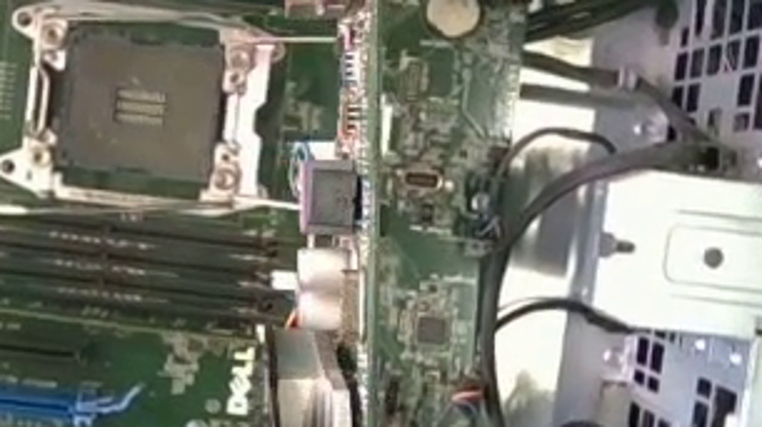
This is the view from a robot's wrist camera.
Edge to edge, the CPU socket @ (x=146, y=101) spans 3.4 inches.
From the lens, the CPU socket @ (x=146, y=101) is about 14.7 inches away.
